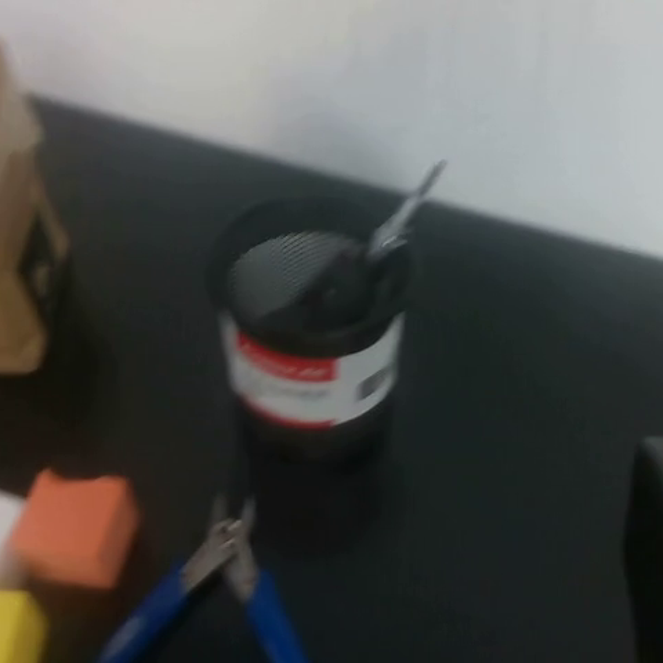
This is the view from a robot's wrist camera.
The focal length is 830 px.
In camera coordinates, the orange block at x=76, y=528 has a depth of 33.8cm.
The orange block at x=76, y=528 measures 4.7cm across.
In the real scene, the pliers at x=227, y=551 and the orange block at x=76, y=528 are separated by 6.4cm, point to point.
